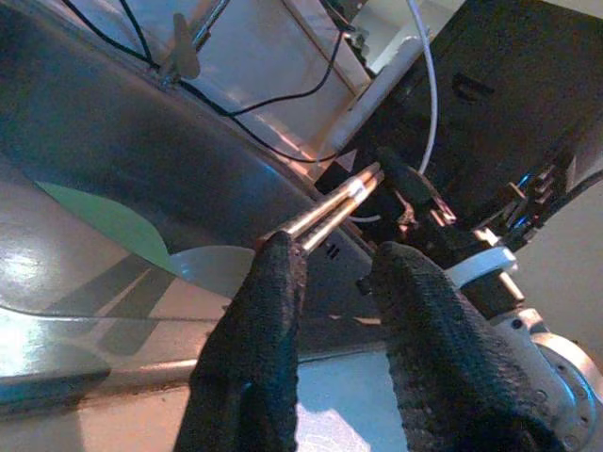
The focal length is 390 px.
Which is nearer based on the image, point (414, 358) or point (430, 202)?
point (414, 358)

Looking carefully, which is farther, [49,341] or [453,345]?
[49,341]

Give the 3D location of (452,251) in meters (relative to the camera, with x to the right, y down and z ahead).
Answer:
(0.090, 0.016, 0.231)

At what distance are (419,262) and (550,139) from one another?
0.583 m

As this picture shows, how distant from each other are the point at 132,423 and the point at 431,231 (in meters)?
0.196

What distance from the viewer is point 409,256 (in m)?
0.087

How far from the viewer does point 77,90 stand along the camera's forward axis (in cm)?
40.6

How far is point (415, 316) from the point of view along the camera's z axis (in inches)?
2.80

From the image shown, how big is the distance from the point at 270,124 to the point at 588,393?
63.7cm

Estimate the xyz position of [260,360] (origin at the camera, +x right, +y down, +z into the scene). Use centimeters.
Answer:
(-0.7, 2.2, 6.1)

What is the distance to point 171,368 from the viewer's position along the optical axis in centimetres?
11.6

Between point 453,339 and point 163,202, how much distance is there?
547 mm

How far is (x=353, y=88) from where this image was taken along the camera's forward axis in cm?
79.0

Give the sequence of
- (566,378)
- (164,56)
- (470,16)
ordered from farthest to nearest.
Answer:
(470,16) → (164,56) → (566,378)

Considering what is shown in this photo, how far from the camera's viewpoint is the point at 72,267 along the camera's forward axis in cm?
11.9

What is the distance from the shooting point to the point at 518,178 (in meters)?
0.552

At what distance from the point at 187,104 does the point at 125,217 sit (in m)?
0.174

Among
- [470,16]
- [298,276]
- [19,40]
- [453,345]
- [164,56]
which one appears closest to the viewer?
[453,345]

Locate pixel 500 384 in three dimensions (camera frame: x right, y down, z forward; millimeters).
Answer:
(30, 24, 57)

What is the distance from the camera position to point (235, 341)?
2.58 inches

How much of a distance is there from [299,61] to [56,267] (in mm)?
639

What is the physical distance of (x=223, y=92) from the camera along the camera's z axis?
0.620 m

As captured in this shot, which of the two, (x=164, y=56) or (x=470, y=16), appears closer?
(x=164, y=56)
